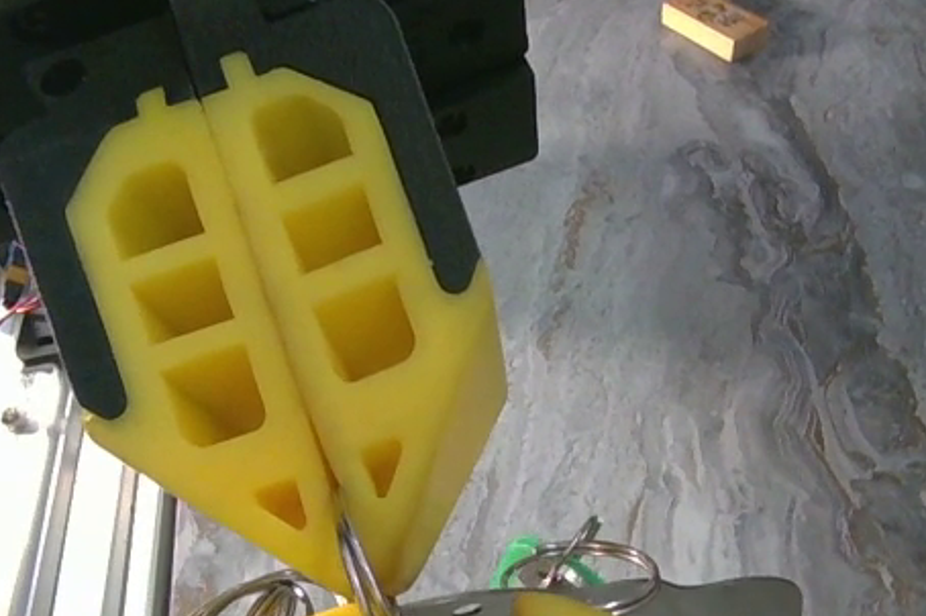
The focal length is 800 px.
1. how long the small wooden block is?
66 mm
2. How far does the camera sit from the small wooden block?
473 mm
